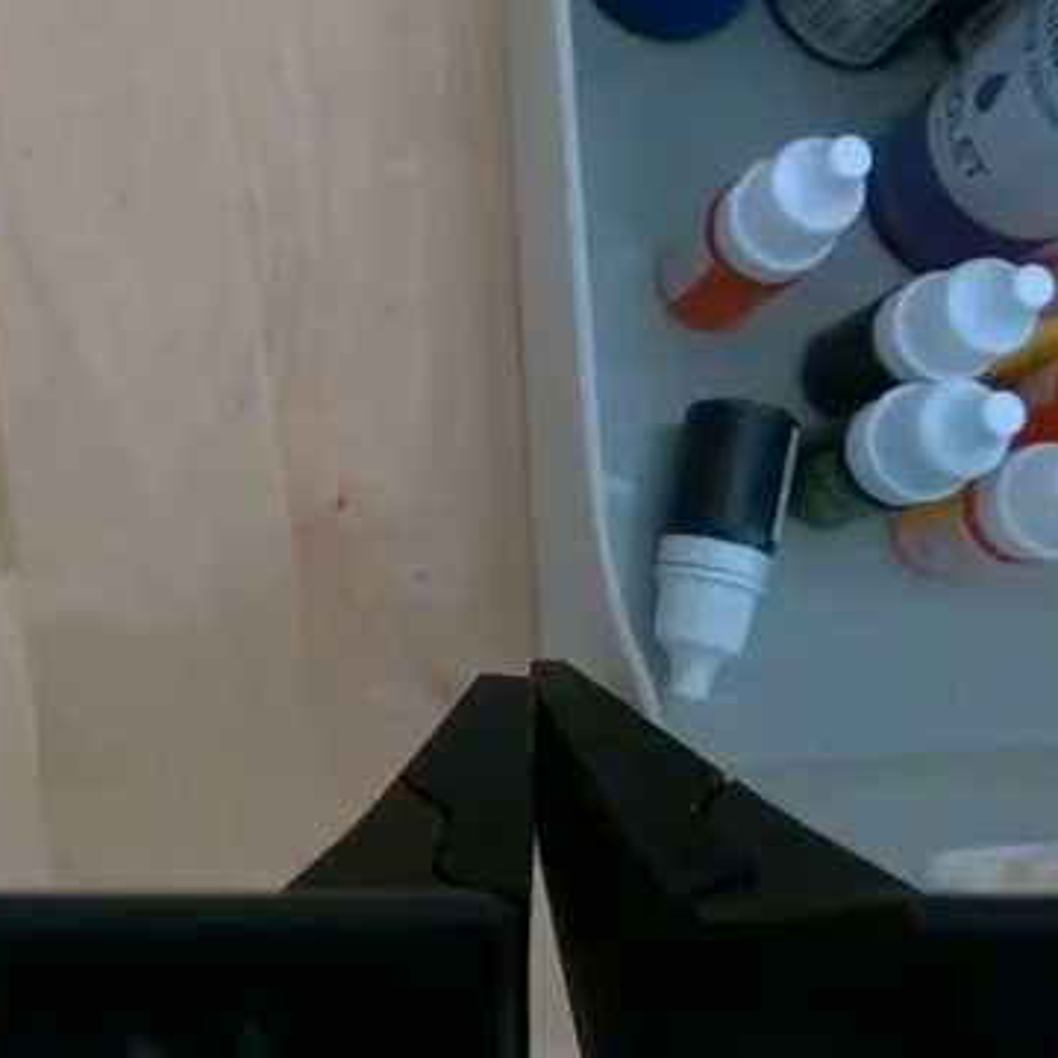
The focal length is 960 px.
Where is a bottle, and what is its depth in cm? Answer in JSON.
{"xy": [780, 216], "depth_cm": 14.9}
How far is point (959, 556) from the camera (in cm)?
17.4
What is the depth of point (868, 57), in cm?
18.2
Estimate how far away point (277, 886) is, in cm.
16.0
